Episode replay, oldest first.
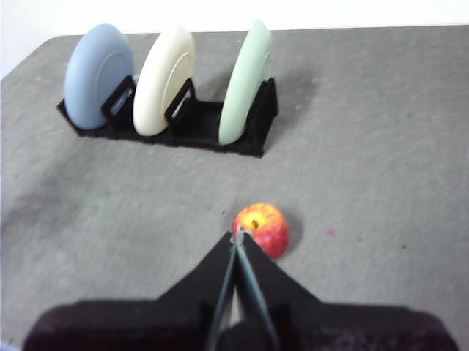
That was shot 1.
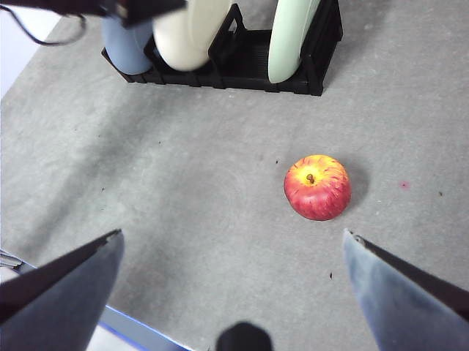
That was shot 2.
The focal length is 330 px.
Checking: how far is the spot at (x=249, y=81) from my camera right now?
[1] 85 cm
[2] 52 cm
[2]
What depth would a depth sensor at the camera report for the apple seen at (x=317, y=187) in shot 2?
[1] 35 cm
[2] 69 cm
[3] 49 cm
[1]
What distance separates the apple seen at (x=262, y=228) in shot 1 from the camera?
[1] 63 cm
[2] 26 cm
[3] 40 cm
[3]
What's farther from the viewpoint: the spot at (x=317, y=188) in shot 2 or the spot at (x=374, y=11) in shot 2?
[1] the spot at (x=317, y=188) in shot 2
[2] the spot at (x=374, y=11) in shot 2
[2]
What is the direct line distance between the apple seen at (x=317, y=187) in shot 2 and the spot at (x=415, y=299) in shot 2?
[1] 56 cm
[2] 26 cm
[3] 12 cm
[2]
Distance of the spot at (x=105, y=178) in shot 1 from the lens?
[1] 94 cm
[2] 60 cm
[2]
